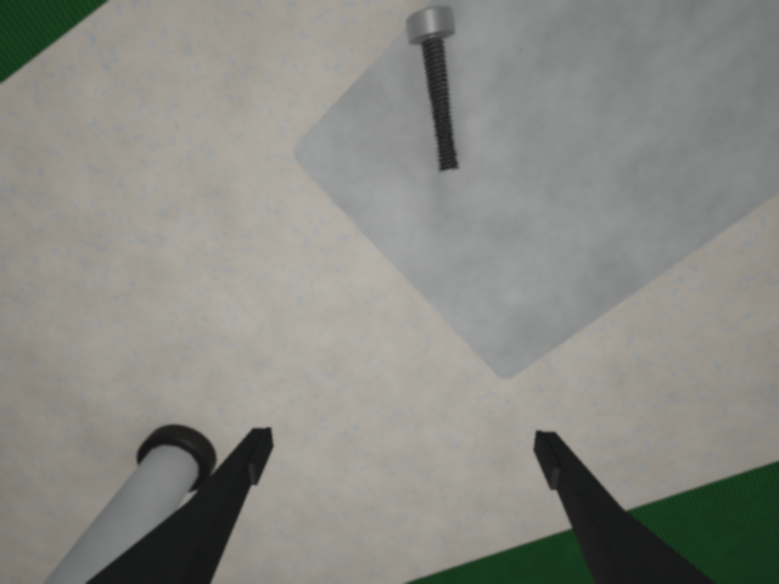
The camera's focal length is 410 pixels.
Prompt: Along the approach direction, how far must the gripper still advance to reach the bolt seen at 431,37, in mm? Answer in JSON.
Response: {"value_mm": 268}

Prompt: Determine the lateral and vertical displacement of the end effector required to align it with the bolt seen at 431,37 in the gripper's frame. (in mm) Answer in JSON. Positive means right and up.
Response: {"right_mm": 21, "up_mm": 164}

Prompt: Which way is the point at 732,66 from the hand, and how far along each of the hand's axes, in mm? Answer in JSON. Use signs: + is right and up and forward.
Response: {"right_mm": 274, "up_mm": 147, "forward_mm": 294}

